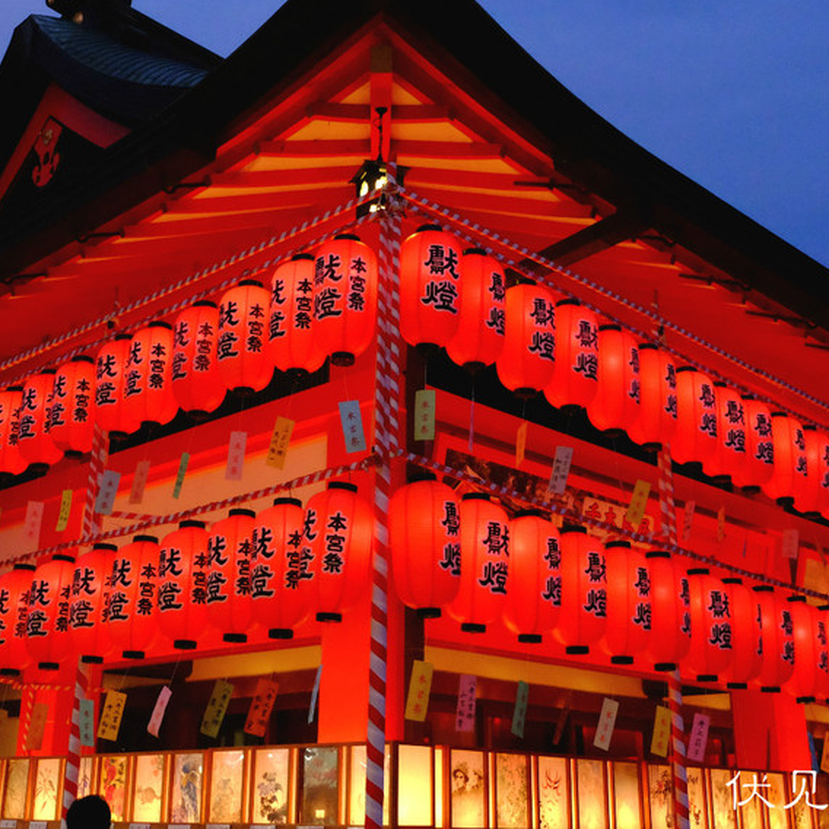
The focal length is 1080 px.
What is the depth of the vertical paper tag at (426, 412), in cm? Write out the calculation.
Endpoints: (425, 388), (423, 441)
True size ~ 32.0 cm
Apparent size = sqrt((425 - 423)**2 + (441 - 388)**2) = 53 px
Distance = focal length * true size / apparent size = 1080 * 32.0 / 53 = 652.1 cm
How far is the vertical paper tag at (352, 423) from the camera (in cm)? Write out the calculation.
Endpoints: (348, 400), (356, 452)
True size ~ 31.8 cm
Apparent size = sqrt((356 - 348)**2 + (452 - 400)**2) = 53 px
Distance = focal length * true size / apparent size = 1080 * 31.8 / 53 = 648.0 cm
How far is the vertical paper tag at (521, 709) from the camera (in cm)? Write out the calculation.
Endpoints: (522, 681), (516, 738)
True size ~ 36.4 cm
Apparent size = sqrt((522 - 516)**2 + (738 - 681)**2) = 57 px
Distance = focal length * true size / apparent size = 1080 * 36.4 / 57 = 689.7 cm
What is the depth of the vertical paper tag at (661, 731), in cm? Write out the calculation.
Endpoints: (663, 704), (658, 757)
True size ~ 38.7 cm
Apparent size = sqrt((663 - 658)**2 + (757 - 704)**2) = 53 px
Distance = focal length * true size / apparent size = 1080 * 38.7 / 53 = 788.6 cm
